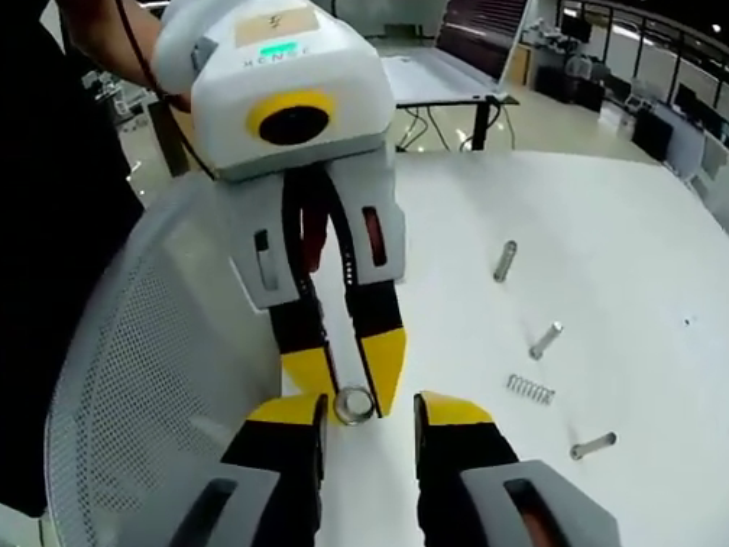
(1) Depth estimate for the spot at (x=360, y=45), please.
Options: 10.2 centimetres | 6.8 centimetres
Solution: 6.8 centimetres
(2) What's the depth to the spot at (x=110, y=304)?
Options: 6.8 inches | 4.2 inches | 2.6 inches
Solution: 6.8 inches
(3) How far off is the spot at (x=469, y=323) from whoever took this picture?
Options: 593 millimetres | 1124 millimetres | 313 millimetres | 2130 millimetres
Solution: 313 millimetres
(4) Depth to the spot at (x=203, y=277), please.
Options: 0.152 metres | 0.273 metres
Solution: 0.273 metres
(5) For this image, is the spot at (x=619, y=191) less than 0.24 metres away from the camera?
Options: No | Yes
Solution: No
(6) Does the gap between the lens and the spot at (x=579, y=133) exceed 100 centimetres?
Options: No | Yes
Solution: Yes
